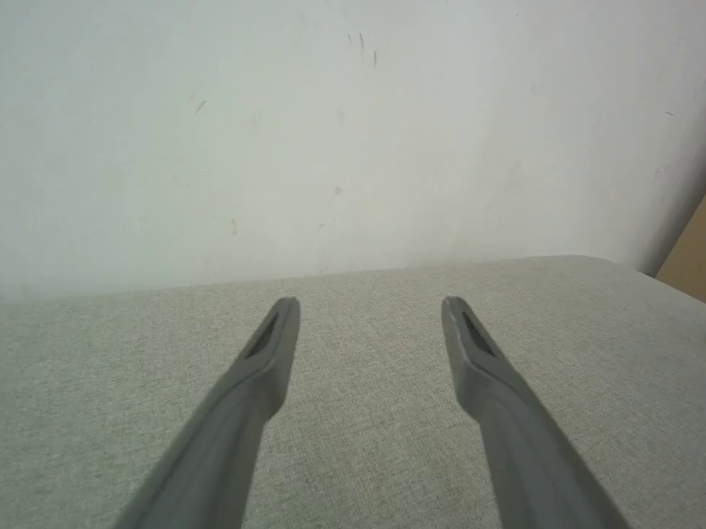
Pick the farther one: point (62, 81) or point (614, 158). Return JSON.
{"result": "point (614, 158)"}

Guess how far the white scuffed wall seen at (282, 110) is from the lens. In cm, please. No need to be exact. Return JSON.
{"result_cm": 39}

I'd like to know the distance between point (62, 81) and the white scuffed wall seen at (282, 110). In cm, please. No need to be exact. Return JSON.
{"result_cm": 19}

